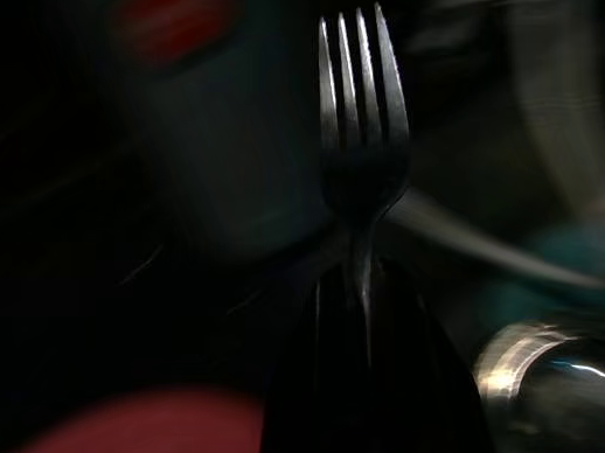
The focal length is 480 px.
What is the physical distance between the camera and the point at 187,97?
0.252 meters

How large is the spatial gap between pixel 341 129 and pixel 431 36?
36.7cm

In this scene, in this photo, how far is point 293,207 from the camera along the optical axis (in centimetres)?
31.6

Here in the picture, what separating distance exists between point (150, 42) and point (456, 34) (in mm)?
299

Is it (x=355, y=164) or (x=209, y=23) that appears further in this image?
(x=209, y=23)

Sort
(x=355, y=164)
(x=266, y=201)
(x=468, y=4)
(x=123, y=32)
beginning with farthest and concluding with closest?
(x=468, y=4) > (x=266, y=201) > (x=123, y=32) > (x=355, y=164)

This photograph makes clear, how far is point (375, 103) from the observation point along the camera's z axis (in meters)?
0.107

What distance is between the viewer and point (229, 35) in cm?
24.2

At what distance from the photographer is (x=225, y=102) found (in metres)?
0.259

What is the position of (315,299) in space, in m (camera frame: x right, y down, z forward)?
(0.002, 0.013, 0.086)

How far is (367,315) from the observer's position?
0.083 m

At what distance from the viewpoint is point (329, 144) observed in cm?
10.7

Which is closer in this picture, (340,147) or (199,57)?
(340,147)

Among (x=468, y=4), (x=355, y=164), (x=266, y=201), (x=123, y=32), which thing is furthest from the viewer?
(x=468, y=4)

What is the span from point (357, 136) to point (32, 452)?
0.733ft

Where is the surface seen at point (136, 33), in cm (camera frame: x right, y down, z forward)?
(-7.9, -9.2, 22.9)

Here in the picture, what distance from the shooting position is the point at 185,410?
0.227 m

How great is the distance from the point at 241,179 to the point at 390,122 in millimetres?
195

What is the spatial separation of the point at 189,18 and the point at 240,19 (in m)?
0.026

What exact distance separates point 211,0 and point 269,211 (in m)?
0.130

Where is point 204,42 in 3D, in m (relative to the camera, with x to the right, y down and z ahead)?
(-0.049, -0.092, 0.237)

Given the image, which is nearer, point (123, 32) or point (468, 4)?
point (123, 32)

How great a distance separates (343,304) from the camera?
0.085 meters
